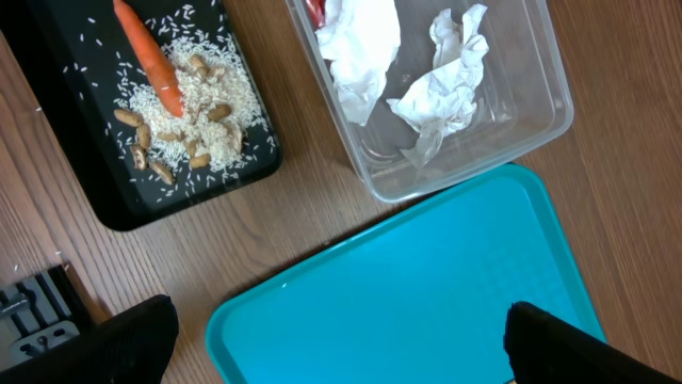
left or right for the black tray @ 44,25 left
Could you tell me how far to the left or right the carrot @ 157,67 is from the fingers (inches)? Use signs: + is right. -6.8
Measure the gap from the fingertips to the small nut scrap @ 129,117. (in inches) 13.5
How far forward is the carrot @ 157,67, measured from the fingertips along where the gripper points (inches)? 10.5
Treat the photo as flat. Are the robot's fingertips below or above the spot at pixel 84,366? above
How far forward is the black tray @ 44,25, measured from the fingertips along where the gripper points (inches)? 11.6
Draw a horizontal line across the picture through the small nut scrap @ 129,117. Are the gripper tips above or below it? below
